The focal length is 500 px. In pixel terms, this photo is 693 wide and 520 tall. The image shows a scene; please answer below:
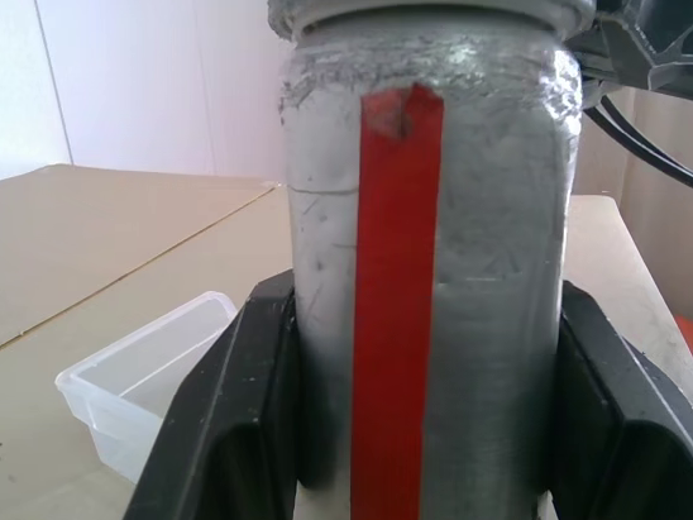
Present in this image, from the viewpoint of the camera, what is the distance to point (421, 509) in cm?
6.7

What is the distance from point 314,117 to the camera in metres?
0.063

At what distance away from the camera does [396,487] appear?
6.6 centimetres

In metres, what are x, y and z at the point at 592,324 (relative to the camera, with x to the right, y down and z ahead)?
(0.035, 0.009, 0.070)

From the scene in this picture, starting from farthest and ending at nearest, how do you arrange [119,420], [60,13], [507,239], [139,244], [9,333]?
[60,13] → [139,244] → [9,333] → [119,420] → [507,239]

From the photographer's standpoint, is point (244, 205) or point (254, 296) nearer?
point (254, 296)

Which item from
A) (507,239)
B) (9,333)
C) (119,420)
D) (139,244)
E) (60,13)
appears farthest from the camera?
(60,13)

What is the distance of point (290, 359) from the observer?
6.8 cm

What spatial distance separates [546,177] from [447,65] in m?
0.018

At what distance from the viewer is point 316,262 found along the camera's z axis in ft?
0.218

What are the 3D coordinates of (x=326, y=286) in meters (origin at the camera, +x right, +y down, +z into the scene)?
(-0.003, 0.003, 0.066)

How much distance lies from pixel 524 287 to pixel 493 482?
0.028m

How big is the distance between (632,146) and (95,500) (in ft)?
0.948

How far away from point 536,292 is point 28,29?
933 mm

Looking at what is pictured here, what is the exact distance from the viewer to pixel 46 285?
39.0cm

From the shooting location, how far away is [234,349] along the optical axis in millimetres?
68

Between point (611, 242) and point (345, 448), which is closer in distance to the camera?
point (345, 448)

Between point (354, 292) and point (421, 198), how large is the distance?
0.015 meters

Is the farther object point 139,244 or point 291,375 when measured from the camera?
point 139,244

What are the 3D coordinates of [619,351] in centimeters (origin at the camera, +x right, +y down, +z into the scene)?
(3.6, 1.2, 6.5)

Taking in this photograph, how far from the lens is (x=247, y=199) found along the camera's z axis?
603 mm

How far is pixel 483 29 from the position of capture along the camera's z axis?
0.189ft

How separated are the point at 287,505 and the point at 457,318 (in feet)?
0.111
